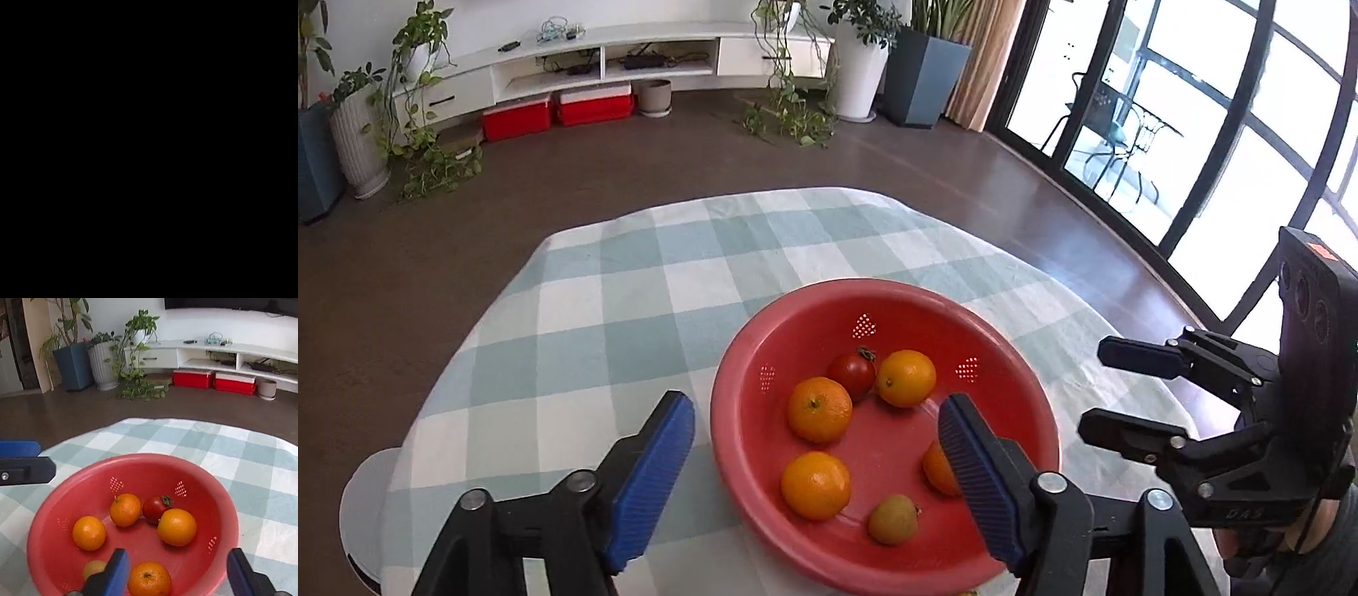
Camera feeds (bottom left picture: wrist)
What is the Euclidean distance between point [296, 434] and the red tomato at [155, 508]?
about 139.3 centimetres
Judge whether point [92, 473] lies more than 20 centimetres away from the camera. (yes/no)
yes
Of the two, point [177, 414] and the red colander bowl at [214, 493], which is closest to the camera?
the red colander bowl at [214, 493]
Tell me if the red tomato at [155, 508] is beyond 10 centimetres from the camera. (yes/no)
yes
i need the depth for point [24, 385]
about 301.4 centimetres
